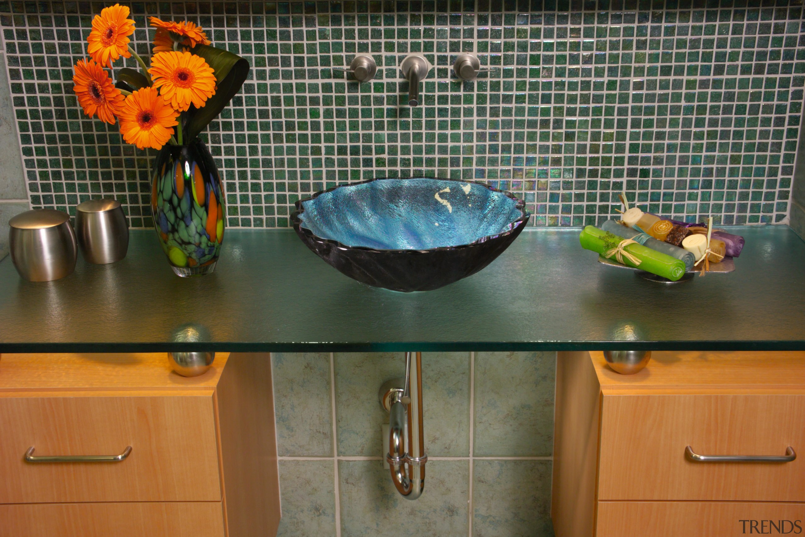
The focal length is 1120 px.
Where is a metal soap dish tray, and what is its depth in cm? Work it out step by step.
Location: (685, 277)
Opposite edges: (598, 261), (733, 269)
Apparent size = sqrt((733 - 598)^2 + (269 - 261)^2) = 135 px
Real size ≈ 22.0 cm
Depth = focal length * real size / apparent size = 1120 * 22.0 / 135 = 182.5 cm
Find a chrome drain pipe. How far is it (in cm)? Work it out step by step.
Location: (397, 423)
Opposite edges: (407, 353), (407, 497)
Apparent size = 497 - 353 = 144 px
Real size ≈ 27.0 cm
Depth = focal length * real size / apparent size = 1120 * 27.0 / 144 = 210.0 cm
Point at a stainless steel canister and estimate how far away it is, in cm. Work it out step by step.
Location: (42, 245)
Opposite edges: (30, 211), (55, 278)
Apparent size = sqrt((55 - 30)^2 + (278 - 211)^2) = 72 px
Real size ≈ 11.9 cm
Depth = focal length * real size / apparent size = 1120 * 11.9 / 72 = 185.1 cm
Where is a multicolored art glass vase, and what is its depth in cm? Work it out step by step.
Location: (188, 207)
Opposite edges: (182, 146), (195, 274)
Apparent size = sqrt((195 - 182)^2 + (274 - 146)^2) = 129 px
Real size ≈ 20.9 cm
Depth = focal length * real size / apparent size = 1120 * 20.9 / 129 = 181.5 cm
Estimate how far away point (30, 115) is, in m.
2.04
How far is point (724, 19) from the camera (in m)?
1.95
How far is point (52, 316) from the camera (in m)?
1.72
